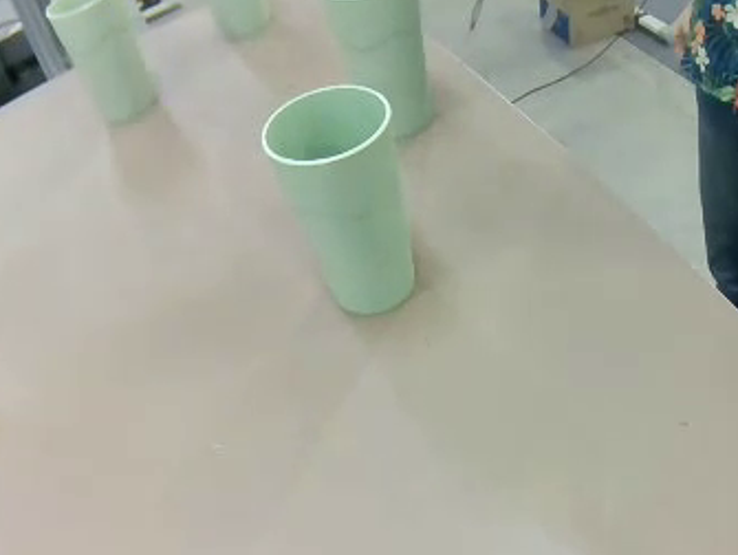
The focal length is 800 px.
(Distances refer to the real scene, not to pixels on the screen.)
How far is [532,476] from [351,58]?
16.62 inches

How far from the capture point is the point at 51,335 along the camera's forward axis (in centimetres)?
68.8

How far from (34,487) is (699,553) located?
48.9cm

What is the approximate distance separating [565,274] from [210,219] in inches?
13.37

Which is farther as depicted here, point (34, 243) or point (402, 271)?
point (34, 243)

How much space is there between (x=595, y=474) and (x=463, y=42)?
2203 mm

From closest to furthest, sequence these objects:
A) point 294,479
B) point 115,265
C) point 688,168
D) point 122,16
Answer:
point 294,479
point 115,265
point 122,16
point 688,168

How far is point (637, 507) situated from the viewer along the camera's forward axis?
0.458 m

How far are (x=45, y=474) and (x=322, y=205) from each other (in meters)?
0.305

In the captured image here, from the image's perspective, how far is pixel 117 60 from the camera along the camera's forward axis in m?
0.864

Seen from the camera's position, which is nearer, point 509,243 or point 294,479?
point 294,479

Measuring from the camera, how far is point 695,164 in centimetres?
189.9

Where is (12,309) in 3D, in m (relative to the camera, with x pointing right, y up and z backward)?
(-0.351, -0.023, -0.729)

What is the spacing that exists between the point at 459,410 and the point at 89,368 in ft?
1.056

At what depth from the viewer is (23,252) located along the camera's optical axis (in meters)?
0.788

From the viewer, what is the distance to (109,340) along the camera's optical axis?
26.19 inches

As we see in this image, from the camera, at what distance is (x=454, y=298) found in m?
0.611

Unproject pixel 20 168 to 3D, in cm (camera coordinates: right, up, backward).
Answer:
(-42.8, 14.2, -91.2)

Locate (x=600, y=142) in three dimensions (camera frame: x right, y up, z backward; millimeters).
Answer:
(602, 369, -2021)

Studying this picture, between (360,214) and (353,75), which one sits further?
(353,75)

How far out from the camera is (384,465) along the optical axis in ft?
1.708

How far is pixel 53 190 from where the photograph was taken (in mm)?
856

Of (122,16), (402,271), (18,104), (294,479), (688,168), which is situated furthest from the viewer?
(688,168)
